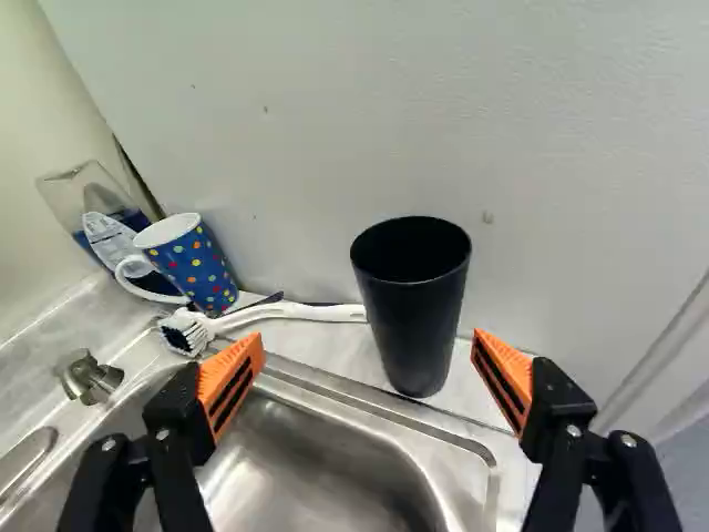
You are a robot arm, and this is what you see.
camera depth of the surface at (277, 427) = 37.0 centimetres.
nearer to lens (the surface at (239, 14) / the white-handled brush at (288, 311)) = The surface at (239, 14).
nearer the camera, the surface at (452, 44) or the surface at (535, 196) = The surface at (452, 44).
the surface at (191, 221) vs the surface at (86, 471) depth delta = 28.8 centimetres.
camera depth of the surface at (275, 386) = 31.7 centimetres.
